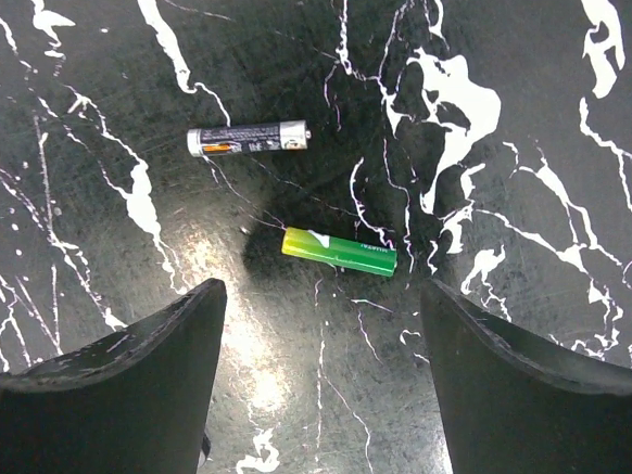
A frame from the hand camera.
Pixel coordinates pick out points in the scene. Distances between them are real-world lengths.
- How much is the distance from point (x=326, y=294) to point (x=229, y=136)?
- 72 millimetres.
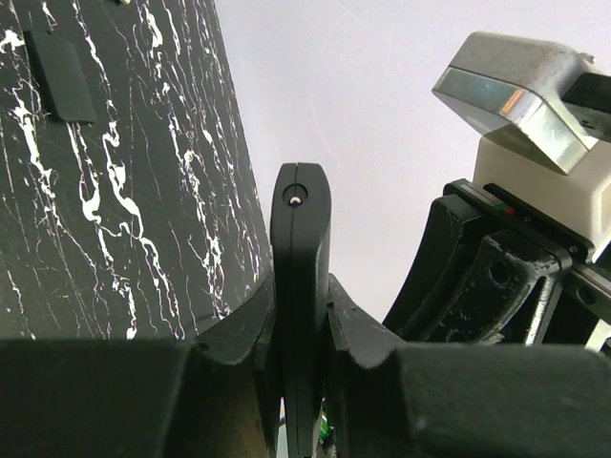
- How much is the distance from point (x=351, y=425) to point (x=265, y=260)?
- 633 millimetres.
